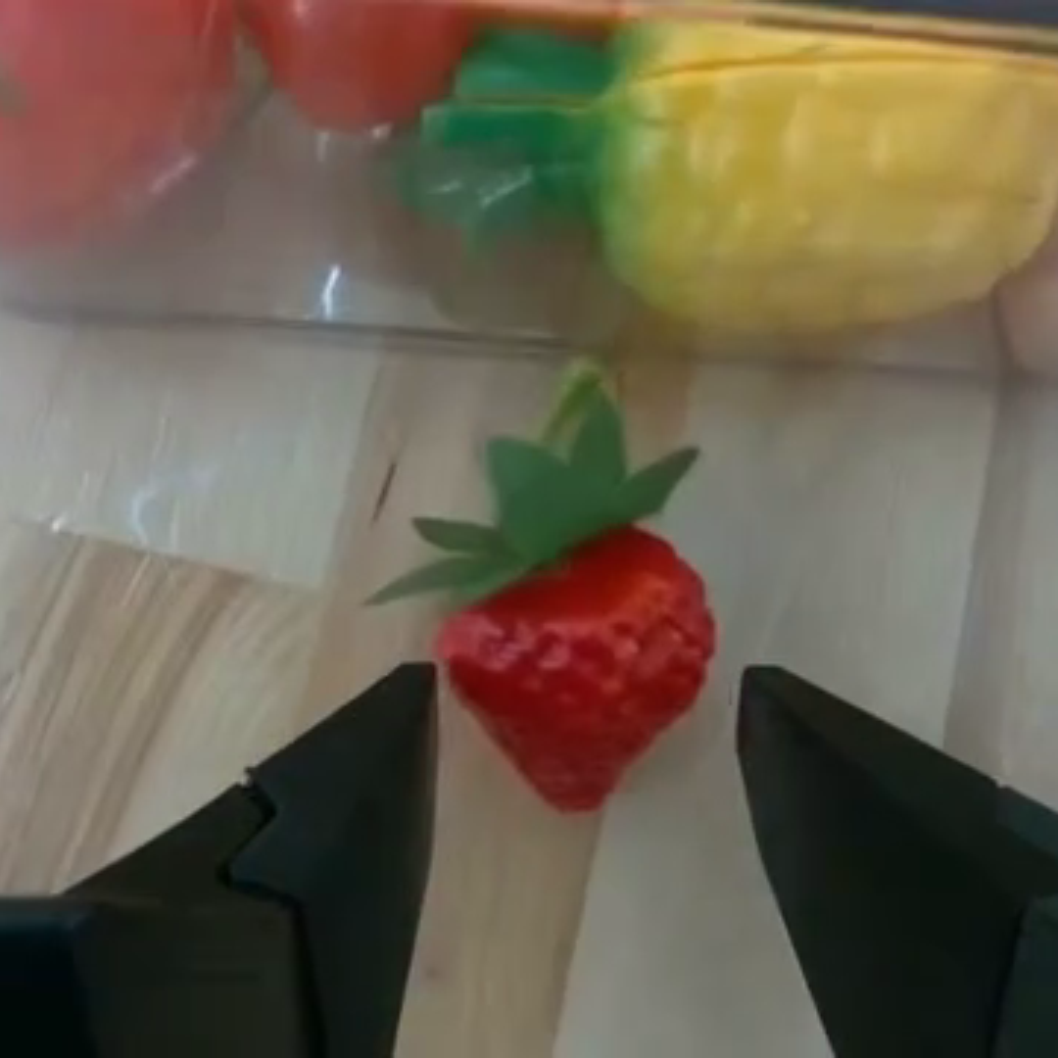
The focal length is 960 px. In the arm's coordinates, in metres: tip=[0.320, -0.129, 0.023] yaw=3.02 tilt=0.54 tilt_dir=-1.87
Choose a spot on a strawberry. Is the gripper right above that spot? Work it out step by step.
Strawberry: at (574, 653)
Where the gripper would land: (592, 704)
Offset right in the picture ≈ -0.004 m
Offset up in the picture ≈ 0.005 m
Picture right, in the arm's axes = (cos(yaw), sin(yaw)) = (cos(3.02), sin(3.02)) = (-0.993, 0.121)
Picture up, in the arm's axes = (-sin(yaw), cos(yaw)) = (-0.121, -0.993)
Move = offset right * picture right + offset up * picture up = -0.004 * (-0.993, 0.121) + 0.005 * (-0.121, -0.993) = (0.003, -0.005) m
New position = tip + move = (0.320, -0.129) + (0.003, -0.005) = (0.323, -0.134) m
Distance to move = sqrt(0.003^2 + (-0.005)^2) = 0.006 m
Lined up (within 0.02 m)? 0.006 < 0.02, so yes
